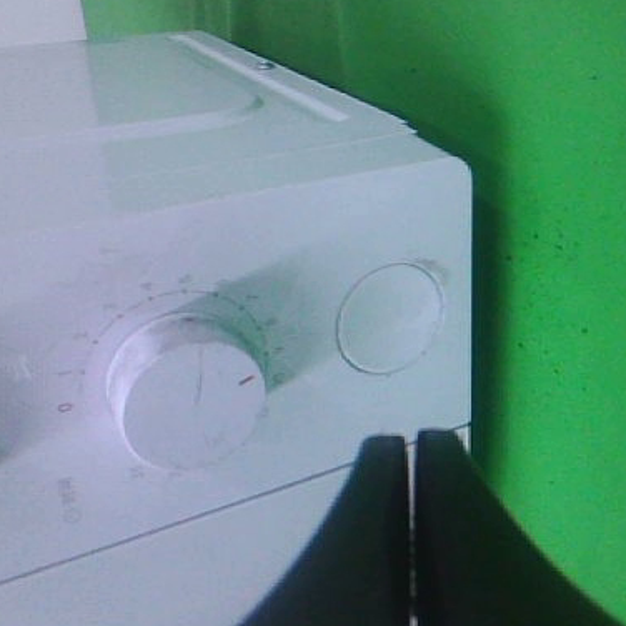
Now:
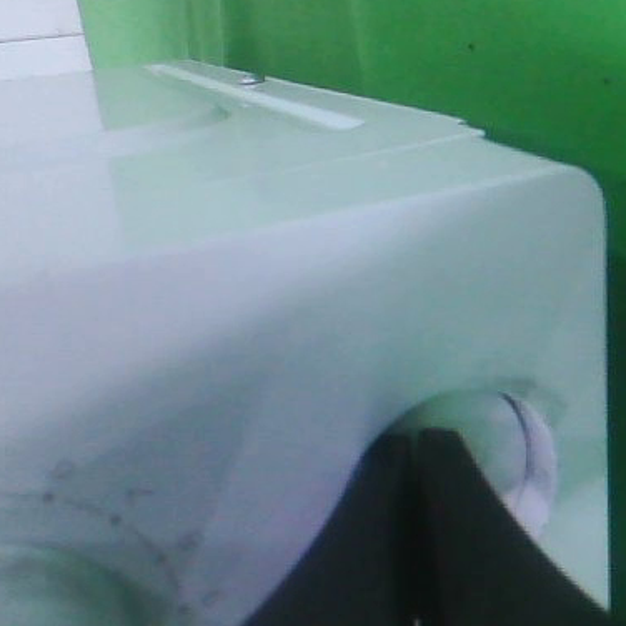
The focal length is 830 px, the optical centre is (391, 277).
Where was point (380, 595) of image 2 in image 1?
on the gripper
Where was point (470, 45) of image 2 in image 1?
[412, 69]
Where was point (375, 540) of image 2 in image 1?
on the gripper
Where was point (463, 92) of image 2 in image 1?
[407, 96]
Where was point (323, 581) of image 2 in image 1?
on the gripper
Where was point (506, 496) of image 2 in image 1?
[417, 316]
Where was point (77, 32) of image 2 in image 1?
out of view
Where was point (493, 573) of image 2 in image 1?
on the gripper
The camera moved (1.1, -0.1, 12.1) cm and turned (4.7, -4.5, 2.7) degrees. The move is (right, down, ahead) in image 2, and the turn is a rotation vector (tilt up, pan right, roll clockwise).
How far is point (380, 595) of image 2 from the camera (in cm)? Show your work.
In image 1: it moves with the camera, so can't triangulate
Depth by eye: about 7.8 cm
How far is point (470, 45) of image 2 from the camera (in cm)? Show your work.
In image 1: (412, 69)
Lens distortion: small
Corrected for the turn = (412, 69) rotated by (-4.7, 4.5, -2.7) degrees = (468, 137)
Disparity in y = 137 - 45 = 92 px
Pixels from centre = 137 - 277 = -140 px
Depth = (focal length * move down - pixels from centre * move ahead) / disparity = (830 * (-0.1) - (-140) * 12.1) / 92 = (-83 - (-1694)) / 92 = 1611 / 92 = 17.5 cm
